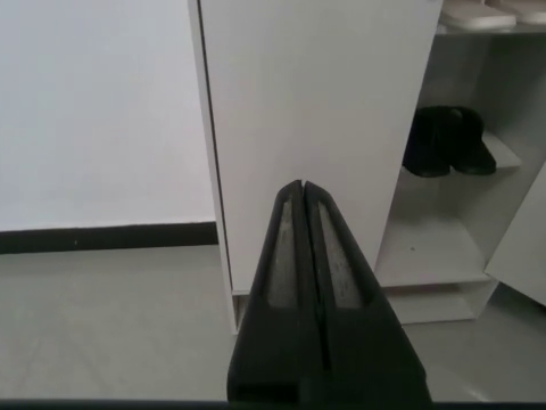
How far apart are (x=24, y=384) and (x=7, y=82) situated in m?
0.543

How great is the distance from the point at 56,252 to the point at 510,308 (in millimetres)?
1036

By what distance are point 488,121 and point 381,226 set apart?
322mm

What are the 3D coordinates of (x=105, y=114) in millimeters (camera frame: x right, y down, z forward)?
(-316, -170, 694)

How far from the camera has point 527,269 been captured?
61.3 centimetres

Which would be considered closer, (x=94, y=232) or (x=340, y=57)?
(x=340, y=57)

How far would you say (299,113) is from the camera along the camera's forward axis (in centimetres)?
42.7

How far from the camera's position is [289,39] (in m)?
0.375

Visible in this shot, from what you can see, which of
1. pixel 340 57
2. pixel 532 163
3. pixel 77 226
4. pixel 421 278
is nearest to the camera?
pixel 340 57

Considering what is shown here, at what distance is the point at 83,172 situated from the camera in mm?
763

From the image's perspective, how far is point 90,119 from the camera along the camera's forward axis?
696 mm

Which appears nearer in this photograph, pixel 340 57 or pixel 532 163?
pixel 340 57

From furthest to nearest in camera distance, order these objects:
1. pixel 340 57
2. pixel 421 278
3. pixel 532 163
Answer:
pixel 421 278, pixel 532 163, pixel 340 57

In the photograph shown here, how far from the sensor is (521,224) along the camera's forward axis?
584mm

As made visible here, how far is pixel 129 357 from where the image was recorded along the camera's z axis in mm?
697

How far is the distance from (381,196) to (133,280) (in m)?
0.580

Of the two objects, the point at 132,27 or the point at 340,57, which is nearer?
the point at 340,57

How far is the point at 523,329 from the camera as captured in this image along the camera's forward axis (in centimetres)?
75.7

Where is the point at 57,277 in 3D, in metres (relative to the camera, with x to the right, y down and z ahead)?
(-0.488, 0.163, 0.829)

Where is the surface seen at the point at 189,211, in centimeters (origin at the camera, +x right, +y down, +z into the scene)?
(-19.2, 1.4, 84.5)

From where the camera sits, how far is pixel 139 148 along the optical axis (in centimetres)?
74.1

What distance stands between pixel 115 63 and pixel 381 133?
474 mm

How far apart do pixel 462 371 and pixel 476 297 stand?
0.146 m
